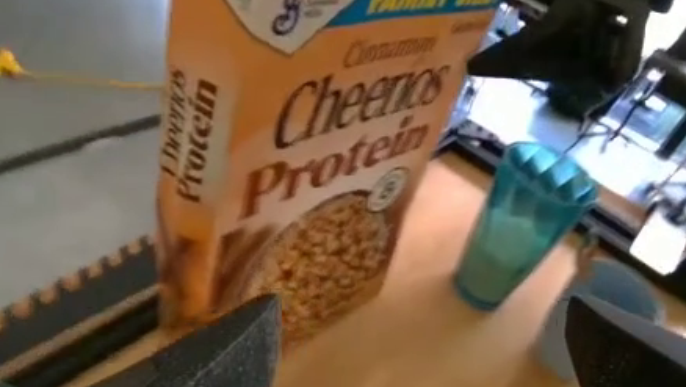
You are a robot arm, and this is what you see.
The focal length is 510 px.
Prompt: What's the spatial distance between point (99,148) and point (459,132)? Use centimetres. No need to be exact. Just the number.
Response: 154

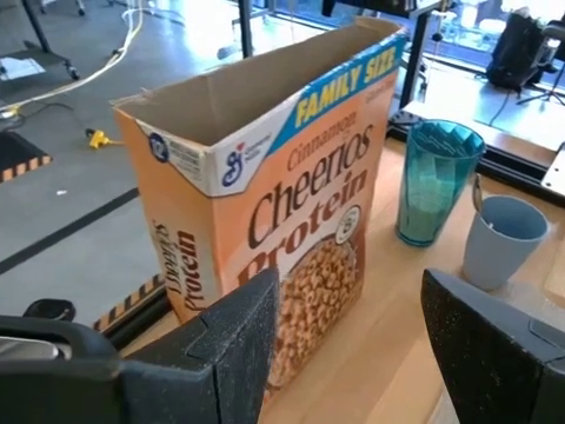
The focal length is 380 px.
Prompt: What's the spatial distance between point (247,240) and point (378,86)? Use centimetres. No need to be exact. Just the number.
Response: 14

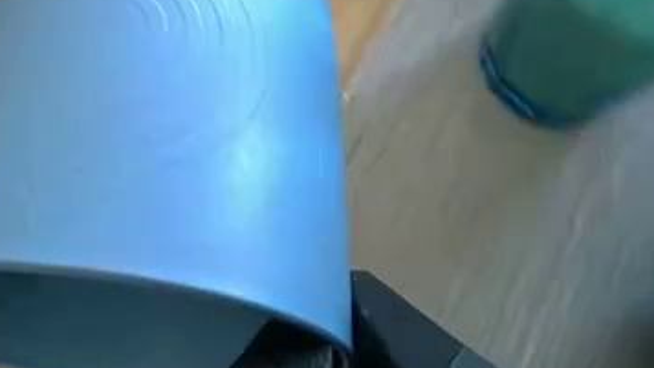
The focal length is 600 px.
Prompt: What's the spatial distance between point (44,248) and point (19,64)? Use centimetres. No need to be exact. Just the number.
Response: 3

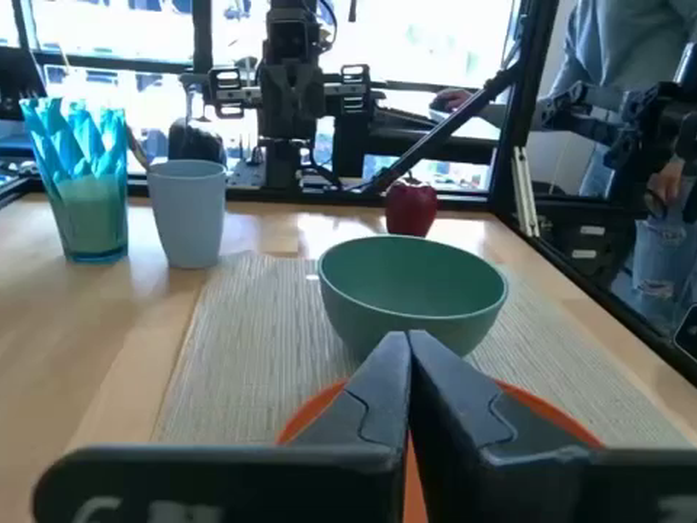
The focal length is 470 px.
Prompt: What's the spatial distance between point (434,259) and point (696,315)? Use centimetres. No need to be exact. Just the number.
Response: 24

